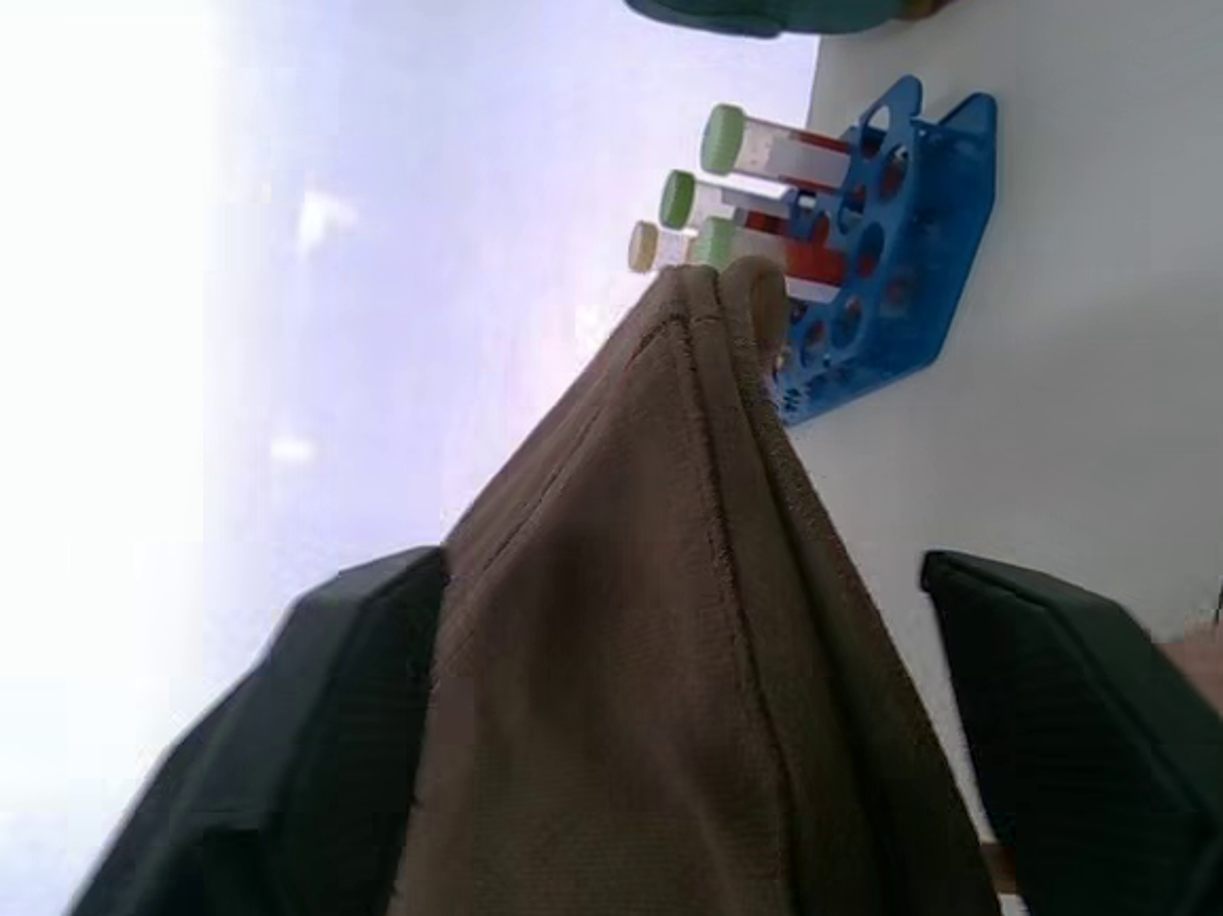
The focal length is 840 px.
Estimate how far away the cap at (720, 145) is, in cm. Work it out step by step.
True size ≈ 3.3 cm
Endpoints: (714, 171), (731, 106)
Apparent size = √((731 − 714)² + (171 − 106)²) = 67 px
Distance = focal length × true size / apparent size = 840 × 3.3 / 67 = 41.4 cm
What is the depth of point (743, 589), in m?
0.092
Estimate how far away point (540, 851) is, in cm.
10.9
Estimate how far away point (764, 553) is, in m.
0.094
